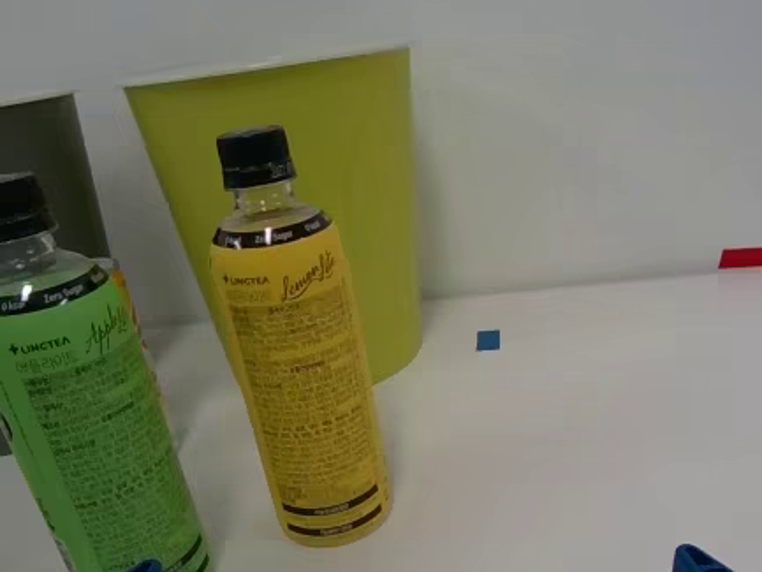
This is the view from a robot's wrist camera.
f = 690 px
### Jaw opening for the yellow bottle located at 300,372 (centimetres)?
Roughly 6.0 centimetres

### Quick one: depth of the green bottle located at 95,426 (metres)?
Roughly 0.281 metres

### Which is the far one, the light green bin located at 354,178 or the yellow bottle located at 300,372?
The light green bin

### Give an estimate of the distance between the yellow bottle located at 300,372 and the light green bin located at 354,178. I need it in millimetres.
Roughly 183 millimetres

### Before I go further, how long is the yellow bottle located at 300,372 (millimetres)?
Roughly 207 millimetres

